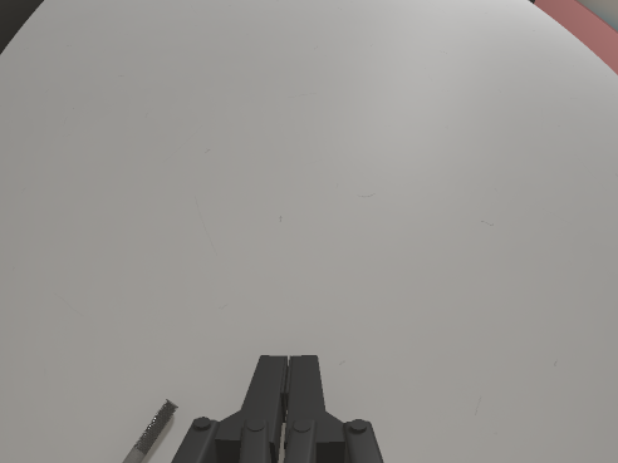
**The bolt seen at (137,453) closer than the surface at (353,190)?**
yes

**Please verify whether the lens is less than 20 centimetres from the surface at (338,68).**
no

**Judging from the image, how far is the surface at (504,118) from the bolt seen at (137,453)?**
306 millimetres

